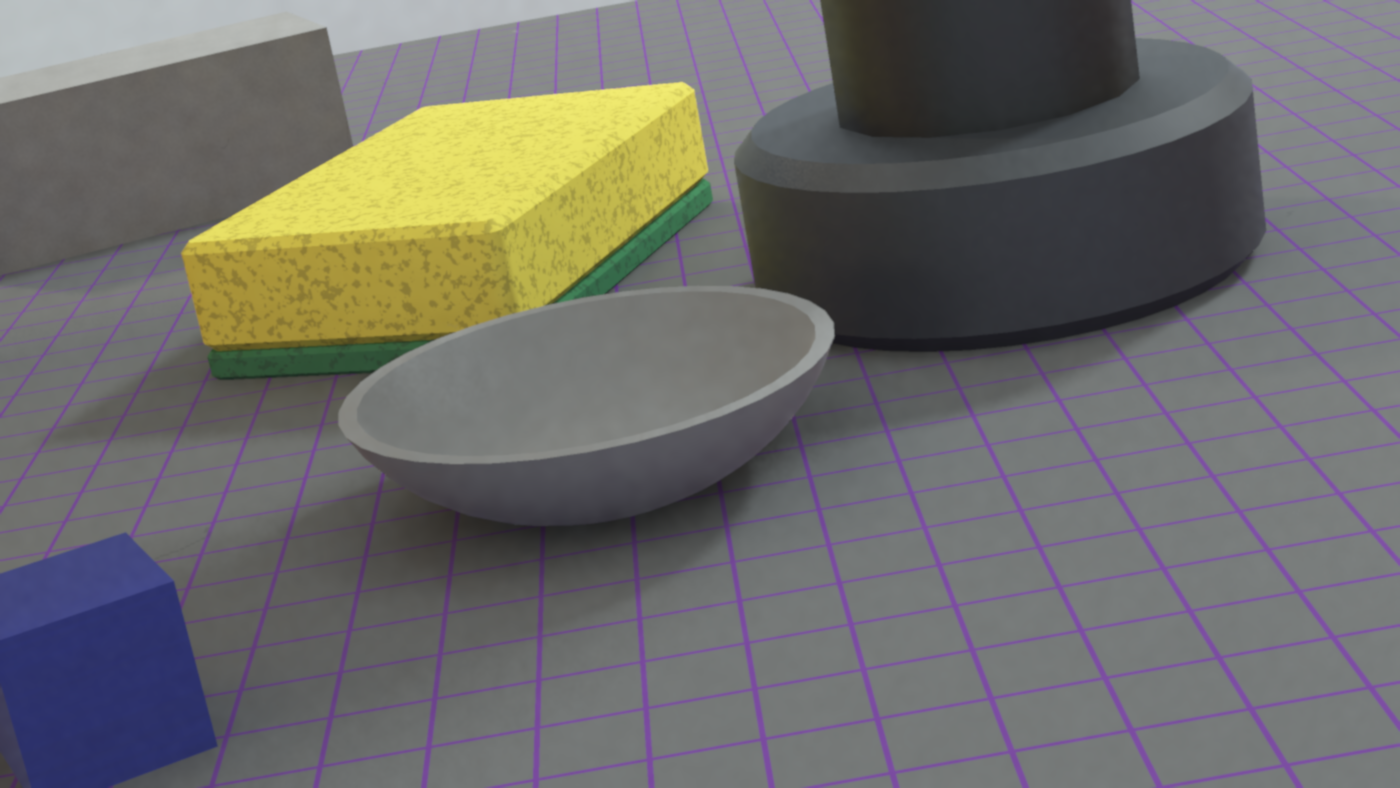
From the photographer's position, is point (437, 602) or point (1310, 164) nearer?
point (437, 602)

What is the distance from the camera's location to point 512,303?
0.449 metres

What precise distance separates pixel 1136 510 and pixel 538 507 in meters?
0.088

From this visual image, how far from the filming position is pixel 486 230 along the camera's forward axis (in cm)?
44.4

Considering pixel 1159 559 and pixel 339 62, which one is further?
pixel 339 62

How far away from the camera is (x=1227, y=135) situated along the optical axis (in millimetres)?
417

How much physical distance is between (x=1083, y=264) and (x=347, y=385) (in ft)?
0.483

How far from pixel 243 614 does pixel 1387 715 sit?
6.79 inches

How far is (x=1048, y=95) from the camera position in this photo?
41.8cm

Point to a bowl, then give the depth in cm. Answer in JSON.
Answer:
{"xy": [591, 399], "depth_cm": 40.8}

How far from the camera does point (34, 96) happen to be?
59.5cm

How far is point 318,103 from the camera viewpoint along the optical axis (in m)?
0.624

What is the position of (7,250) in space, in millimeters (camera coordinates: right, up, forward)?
(-177, 37, 601)

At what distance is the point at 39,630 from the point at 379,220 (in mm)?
174

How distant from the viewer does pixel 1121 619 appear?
30.5 cm

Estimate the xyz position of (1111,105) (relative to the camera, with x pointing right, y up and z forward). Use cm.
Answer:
(7.4, 5.2, 42.1)

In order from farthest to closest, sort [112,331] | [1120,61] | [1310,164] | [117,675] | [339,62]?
[339,62], [112,331], [1310,164], [1120,61], [117,675]

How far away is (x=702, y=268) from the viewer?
0.496 metres
